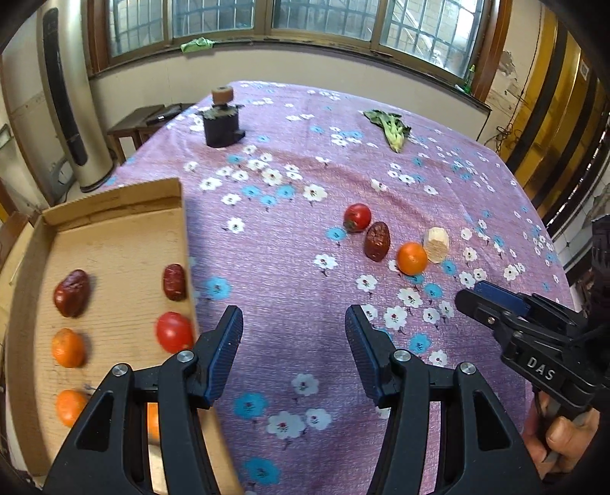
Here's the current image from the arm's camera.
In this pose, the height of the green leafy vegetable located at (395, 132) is 2.5 centimeters.
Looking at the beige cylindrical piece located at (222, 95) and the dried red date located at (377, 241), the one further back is the beige cylindrical piece.
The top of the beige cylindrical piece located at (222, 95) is 8.8 centimeters above the tabletop.
